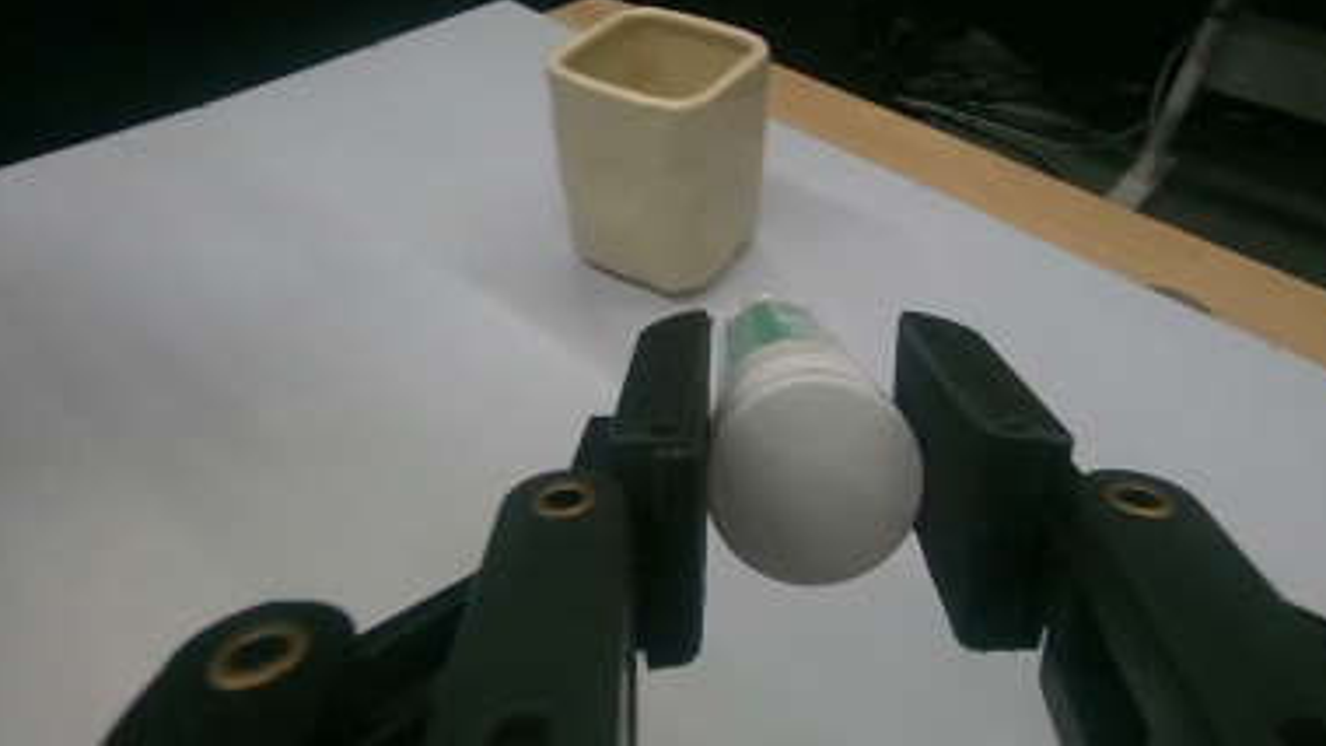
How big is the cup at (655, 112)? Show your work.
Real span ≈ 12.9 cm
Edges: (647, 281), (660, 11)
Apparent span = √((660 − 647)² + (281 − 11)²) = 270 px
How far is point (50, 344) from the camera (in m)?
0.342
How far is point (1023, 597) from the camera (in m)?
0.077
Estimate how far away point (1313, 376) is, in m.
0.355
